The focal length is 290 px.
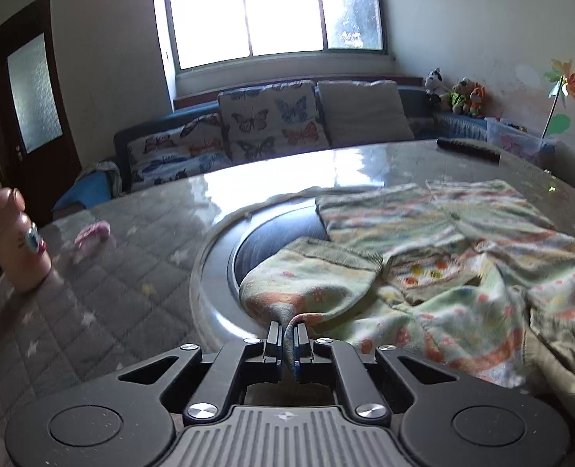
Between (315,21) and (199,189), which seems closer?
(199,189)

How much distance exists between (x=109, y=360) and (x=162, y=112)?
1906mm

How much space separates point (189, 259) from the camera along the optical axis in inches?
12.52

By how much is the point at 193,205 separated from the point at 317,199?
0.194 m

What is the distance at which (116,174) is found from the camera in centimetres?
143.4

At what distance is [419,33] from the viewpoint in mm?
1906

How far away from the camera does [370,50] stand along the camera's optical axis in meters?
2.411

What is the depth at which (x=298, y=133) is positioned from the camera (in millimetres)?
1709

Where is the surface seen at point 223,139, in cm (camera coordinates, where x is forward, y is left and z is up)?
(167.7, 38.8, 57.7)

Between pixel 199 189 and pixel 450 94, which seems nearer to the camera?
pixel 199 189

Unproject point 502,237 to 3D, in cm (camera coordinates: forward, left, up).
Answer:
(27.3, -25.3, 0.1)

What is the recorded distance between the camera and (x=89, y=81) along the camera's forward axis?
1.424 m

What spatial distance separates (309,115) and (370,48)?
154.9cm

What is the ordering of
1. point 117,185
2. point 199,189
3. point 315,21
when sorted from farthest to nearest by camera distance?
1. point 315,21
2. point 117,185
3. point 199,189

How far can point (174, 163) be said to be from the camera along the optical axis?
1541 mm

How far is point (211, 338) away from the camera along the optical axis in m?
0.218

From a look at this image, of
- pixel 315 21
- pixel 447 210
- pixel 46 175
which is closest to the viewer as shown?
pixel 447 210

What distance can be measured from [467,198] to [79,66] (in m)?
2.237

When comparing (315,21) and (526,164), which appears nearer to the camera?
(526,164)

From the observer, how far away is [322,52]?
7.683 ft

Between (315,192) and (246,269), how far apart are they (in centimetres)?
18.7

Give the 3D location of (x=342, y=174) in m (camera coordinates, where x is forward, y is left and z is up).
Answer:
(0.487, -0.094, 0.103)

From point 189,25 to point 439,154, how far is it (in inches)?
100.12
